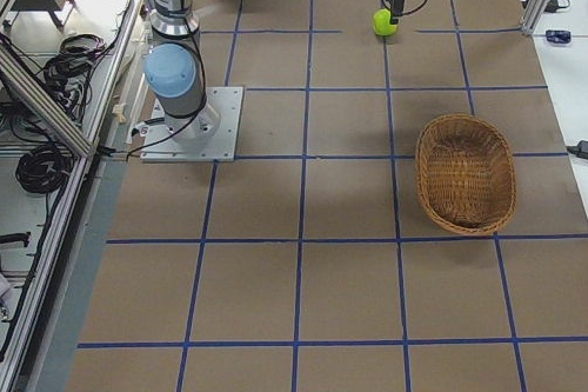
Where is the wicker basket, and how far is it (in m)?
(466, 173), 1.132 m
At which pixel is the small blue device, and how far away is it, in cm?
(554, 35), 149.2 cm
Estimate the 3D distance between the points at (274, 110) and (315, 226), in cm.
39.1
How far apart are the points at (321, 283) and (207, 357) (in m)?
0.290
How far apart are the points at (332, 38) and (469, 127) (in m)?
0.550
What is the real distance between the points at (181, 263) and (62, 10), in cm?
203.5
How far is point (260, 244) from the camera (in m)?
1.060
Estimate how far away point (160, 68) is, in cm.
102.4
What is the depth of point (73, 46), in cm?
230.0
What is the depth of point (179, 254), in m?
1.049
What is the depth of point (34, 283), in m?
1.686
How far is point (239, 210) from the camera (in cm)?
111.0
